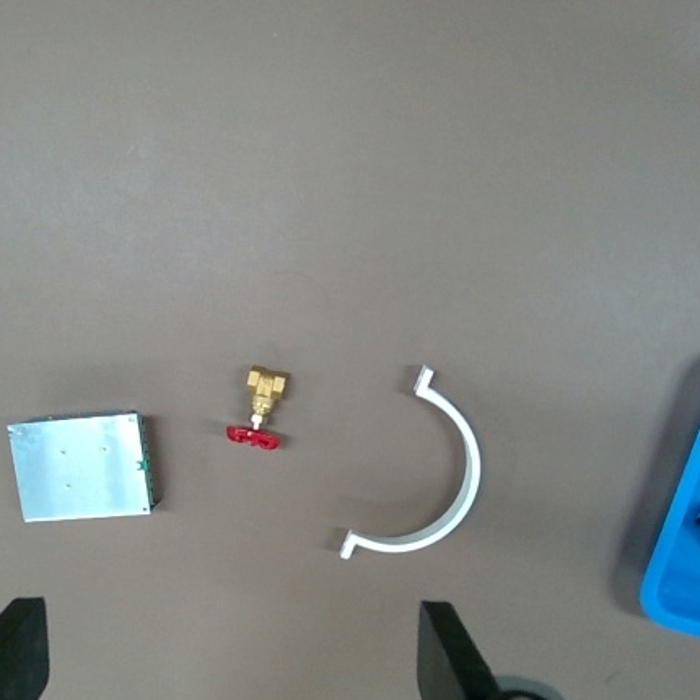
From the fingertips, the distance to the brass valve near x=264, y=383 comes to 17 in.
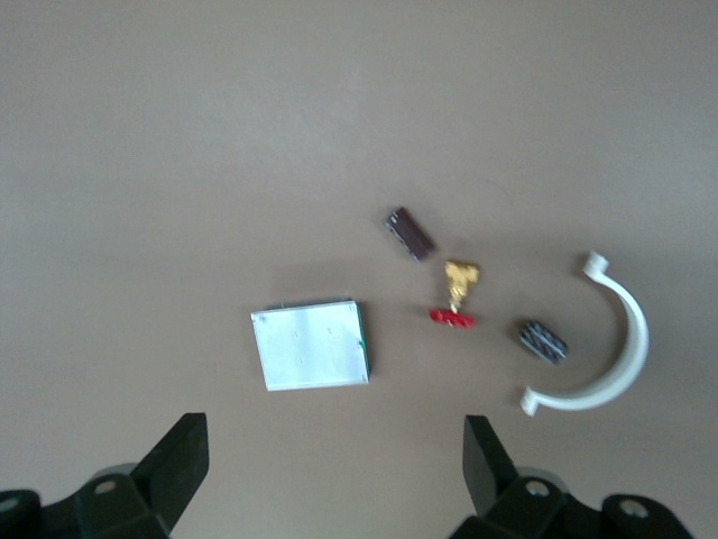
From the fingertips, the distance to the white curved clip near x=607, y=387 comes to 17 in.
